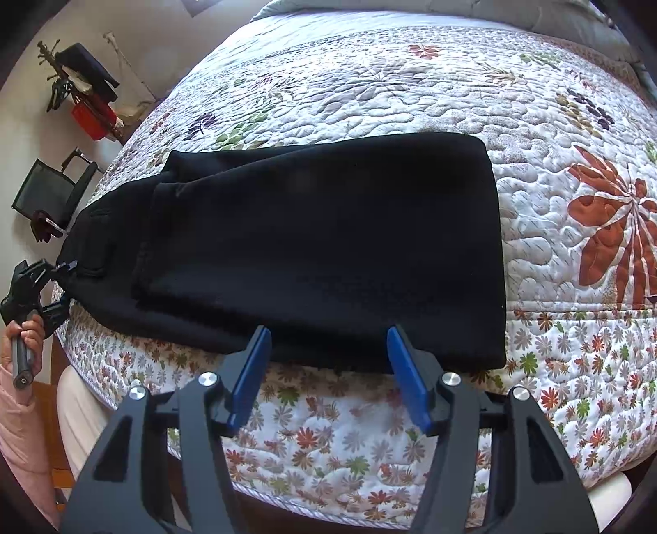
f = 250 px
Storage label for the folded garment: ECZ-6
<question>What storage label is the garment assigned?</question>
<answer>ECZ-6</answer>
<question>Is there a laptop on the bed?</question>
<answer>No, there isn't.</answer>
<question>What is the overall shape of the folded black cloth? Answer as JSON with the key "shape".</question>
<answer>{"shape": "roughly rectangular"}</answer>
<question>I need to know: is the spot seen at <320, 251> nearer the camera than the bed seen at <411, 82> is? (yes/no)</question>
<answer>Yes</answer>
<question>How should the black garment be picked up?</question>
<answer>Grip it through all its folded layers and lift it slowly so it stays folded.</answer>
